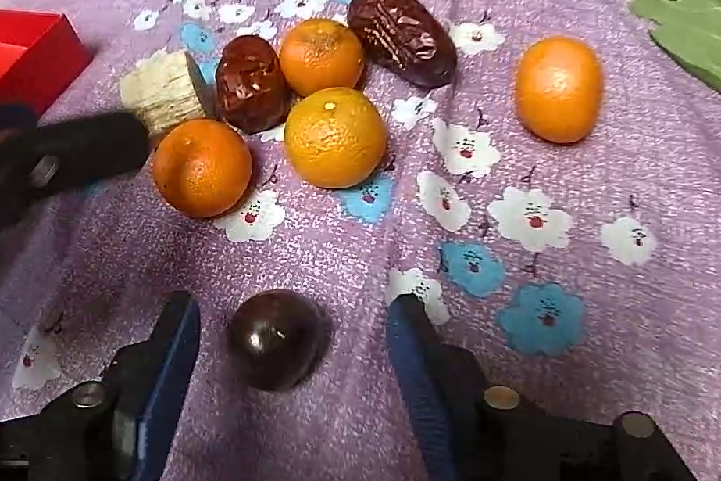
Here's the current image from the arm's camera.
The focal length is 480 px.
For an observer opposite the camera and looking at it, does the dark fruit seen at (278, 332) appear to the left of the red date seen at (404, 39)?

No.

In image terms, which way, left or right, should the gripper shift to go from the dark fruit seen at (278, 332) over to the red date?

Right.

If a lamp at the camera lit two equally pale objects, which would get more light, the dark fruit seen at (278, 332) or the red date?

The dark fruit.

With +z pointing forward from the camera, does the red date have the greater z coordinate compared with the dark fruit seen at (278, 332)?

Yes.

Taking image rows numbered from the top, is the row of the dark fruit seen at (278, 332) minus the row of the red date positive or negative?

Positive.

